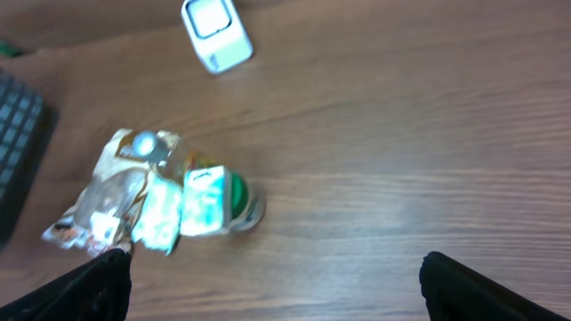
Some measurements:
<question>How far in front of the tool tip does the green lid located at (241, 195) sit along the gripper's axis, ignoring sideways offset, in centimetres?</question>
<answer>22.5</answer>
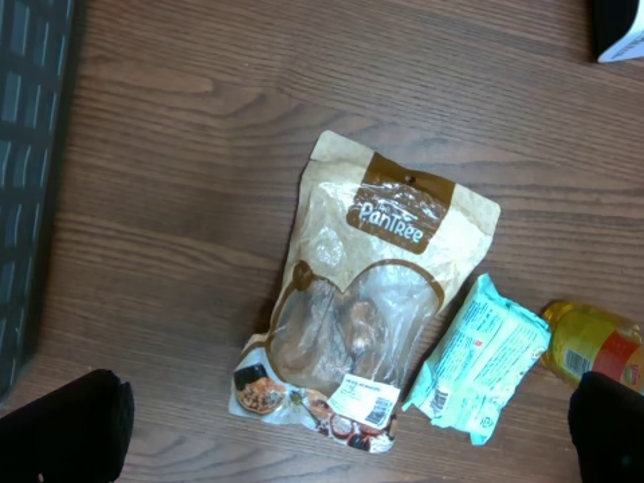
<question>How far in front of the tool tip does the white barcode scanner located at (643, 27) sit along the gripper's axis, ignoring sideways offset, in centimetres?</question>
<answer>25.8</answer>
